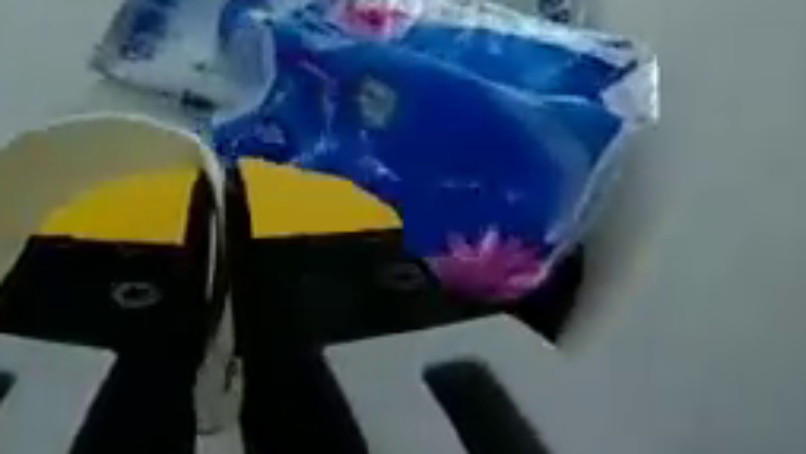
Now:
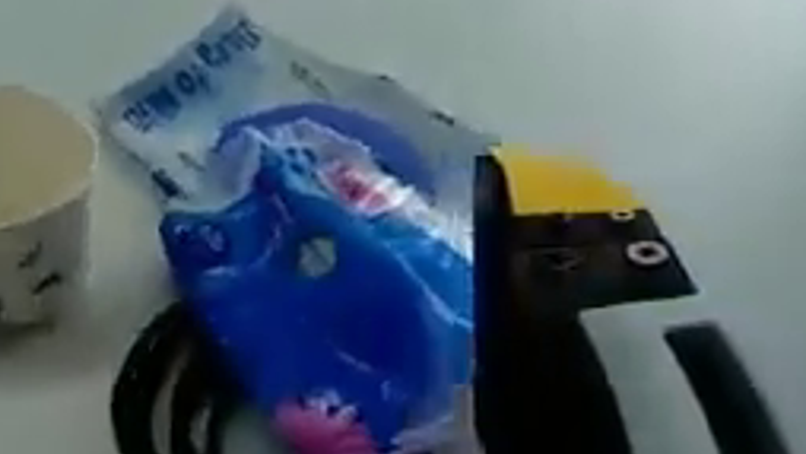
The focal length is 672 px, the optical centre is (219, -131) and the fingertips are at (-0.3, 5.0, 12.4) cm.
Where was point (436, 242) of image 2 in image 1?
[474, 32]
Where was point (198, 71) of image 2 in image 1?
out of view
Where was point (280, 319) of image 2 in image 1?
[376, 178]
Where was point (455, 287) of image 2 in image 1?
[519, 65]
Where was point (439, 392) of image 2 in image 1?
[570, 172]
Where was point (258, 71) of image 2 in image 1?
out of view
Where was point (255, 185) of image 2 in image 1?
[280, 62]
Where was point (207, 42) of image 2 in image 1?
out of view
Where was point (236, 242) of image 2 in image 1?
[294, 127]
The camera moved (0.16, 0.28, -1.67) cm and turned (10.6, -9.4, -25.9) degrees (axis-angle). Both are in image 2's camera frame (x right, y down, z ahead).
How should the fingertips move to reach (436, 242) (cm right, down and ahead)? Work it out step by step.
Same point in image 1: (474, 32)
Lens distortion: too large to triangulate
Estimated depth ≈ 21.8 cm
Right of the camera ≈ 8.3 cm
Down from the camera ≈ 14.2 cm
From the fingertips = (right, down, depth) − fingertips = (8.3, 14.2, 21.8) − (-0.3, 5.0, 12.4) = (8.6, 9.2, 9.4) cm
Would closing now pinch that exact spot? no
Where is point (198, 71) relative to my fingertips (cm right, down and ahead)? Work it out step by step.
Same point in image 1: out of view, so can't triangulate
Estimated depth ≈ 32.5 cm
Right of the camera ≈ -1.1 cm
Down from the camera ≈ 10.1 cm
From the fingertips = (right, down, depth) − fingertips = (-1.1, 10.1, 32.5) − (-0.3, 5.0, 12.4) = (-0.8, 5.1, 20.1) cm
Would closing now pinch that exact spot? no
